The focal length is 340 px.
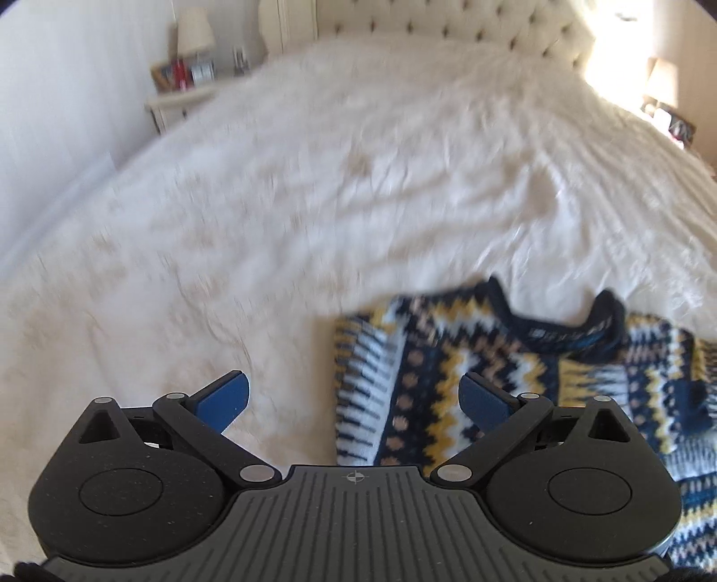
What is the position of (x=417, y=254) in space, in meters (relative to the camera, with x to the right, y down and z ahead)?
(0.068, -0.050, 0.353)

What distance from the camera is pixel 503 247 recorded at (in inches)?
14.16

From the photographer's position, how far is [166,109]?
125.2 centimetres

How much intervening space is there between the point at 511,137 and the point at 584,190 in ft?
0.68

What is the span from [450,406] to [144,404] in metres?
0.26

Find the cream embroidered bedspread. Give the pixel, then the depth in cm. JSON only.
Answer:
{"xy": [313, 201], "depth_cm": 41.6}

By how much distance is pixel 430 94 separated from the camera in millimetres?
733

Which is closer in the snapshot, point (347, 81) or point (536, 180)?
point (536, 180)

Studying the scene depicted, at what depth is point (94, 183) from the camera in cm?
104.5

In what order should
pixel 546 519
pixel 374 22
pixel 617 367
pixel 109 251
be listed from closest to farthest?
pixel 546 519
pixel 617 367
pixel 109 251
pixel 374 22

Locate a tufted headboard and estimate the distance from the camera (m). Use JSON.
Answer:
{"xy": [448, 32], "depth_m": 1.079}

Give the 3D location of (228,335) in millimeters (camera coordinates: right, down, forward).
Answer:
(-115, 32, 290)

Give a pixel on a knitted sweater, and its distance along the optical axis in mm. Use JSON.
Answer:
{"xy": [429, 381], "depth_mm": 262}

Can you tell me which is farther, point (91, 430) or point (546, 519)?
point (91, 430)

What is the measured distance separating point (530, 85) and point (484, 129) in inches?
21.89

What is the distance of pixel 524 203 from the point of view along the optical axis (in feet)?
1.38

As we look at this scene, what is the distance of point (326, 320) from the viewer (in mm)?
303

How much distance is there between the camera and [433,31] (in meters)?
1.09

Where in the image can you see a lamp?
(194, 27)

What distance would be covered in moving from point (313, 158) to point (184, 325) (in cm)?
33.4

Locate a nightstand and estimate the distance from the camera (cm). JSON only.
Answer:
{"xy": [179, 103], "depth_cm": 121.3}

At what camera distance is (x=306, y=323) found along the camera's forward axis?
301mm
